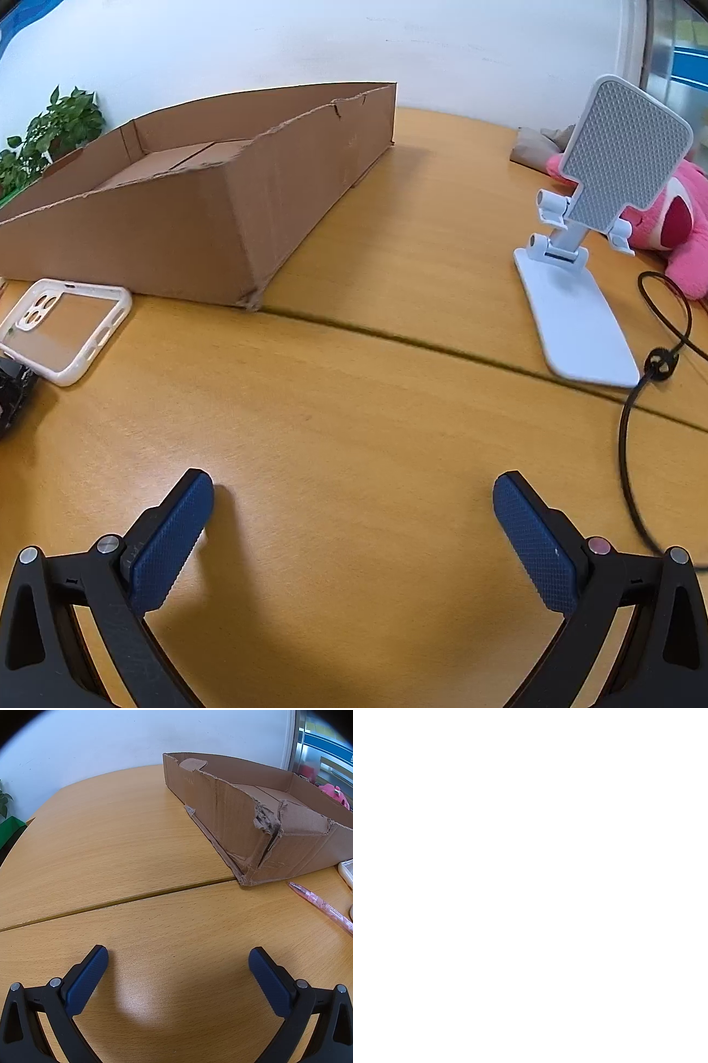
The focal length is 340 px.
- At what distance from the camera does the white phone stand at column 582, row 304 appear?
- 16.3 centimeters
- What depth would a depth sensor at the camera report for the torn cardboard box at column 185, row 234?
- 12.5 centimeters
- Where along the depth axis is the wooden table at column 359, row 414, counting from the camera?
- 12.7 centimeters
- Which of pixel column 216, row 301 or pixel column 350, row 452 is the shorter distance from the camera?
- Pixel column 350, row 452
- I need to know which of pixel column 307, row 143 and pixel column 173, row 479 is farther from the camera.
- Pixel column 307, row 143
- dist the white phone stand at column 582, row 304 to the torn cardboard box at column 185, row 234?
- 21.1 centimeters
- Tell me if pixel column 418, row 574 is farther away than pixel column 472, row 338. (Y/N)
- N
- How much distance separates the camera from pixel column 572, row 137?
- 10.8 centimeters
